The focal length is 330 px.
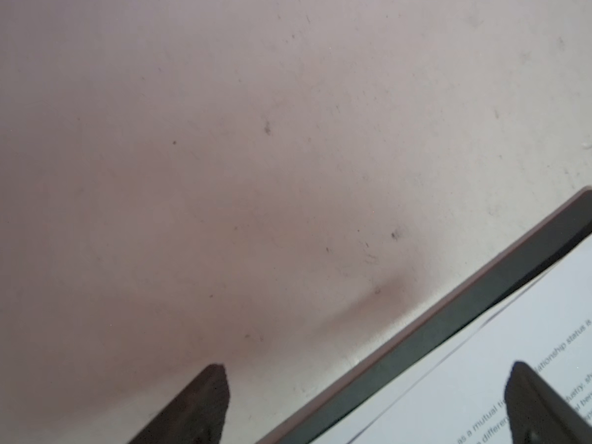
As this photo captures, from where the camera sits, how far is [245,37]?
0.356 ft

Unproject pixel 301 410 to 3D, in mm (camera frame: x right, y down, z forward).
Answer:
(3, 61, 120)

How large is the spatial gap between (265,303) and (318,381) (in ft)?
0.11

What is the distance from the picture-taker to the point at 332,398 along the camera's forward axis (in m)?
0.12

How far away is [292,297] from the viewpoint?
0.383ft

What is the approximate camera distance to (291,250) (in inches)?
4.54

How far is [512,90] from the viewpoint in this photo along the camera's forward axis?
110mm

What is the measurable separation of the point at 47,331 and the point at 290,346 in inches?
2.81

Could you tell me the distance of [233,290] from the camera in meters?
0.12

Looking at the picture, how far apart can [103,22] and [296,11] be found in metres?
0.06

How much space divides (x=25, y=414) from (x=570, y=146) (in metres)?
0.20

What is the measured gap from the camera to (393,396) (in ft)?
0.39

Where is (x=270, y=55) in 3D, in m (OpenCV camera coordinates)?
(-0.008, -0.051, 0.109)

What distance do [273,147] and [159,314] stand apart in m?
0.06

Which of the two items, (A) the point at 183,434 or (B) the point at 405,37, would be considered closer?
(A) the point at 183,434

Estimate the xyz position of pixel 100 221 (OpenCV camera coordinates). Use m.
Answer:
(-0.057, -0.001, 0.114)

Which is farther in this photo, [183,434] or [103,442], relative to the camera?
[103,442]

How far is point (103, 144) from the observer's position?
112 mm

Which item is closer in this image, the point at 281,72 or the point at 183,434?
the point at 183,434

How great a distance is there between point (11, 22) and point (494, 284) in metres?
0.17

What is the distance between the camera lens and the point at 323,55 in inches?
4.29
